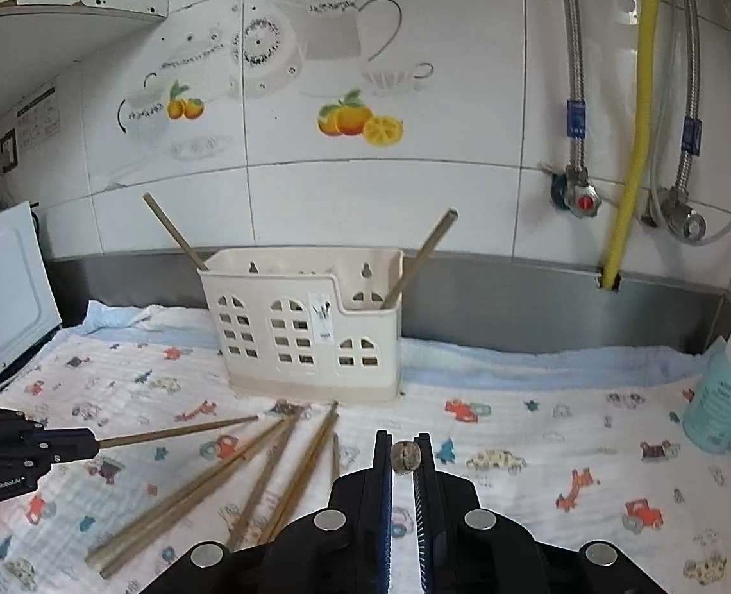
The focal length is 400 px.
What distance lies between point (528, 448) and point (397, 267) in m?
0.203

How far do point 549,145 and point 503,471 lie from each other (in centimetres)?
34.0

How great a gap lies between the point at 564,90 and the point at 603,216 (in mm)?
153

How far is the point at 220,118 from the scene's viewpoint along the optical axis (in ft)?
1.483

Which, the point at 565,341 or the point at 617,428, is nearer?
the point at 617,428

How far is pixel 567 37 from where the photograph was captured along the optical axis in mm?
322

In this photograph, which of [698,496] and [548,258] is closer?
[698,496]

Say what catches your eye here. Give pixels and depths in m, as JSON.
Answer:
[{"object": "teal soap bottle", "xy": [722, 389], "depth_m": 0.256}, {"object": "cream utensil holder", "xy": [301, 326], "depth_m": 0.355}, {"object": "dark wooden chopstick", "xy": [180, 431], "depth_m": 0.351}]

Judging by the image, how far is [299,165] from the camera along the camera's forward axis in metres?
0.460

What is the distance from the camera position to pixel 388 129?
1.374 ft

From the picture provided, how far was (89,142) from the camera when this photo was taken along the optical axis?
1.655 feet

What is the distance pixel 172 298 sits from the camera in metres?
0.556

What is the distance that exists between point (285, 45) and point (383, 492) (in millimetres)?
480

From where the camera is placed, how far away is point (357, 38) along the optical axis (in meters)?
0.380

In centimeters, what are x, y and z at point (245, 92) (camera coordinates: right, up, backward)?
(-15.2, 25.8, -43.2)

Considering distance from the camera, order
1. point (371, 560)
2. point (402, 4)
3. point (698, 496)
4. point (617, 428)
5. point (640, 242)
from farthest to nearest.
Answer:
point (640, 242) > point (402, 4) > point (617, 428) > point (698, 496) > point (371, 560)

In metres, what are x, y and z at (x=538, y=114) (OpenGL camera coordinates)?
(0.182, 0.205, -0.370)

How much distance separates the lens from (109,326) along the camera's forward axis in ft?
1.854
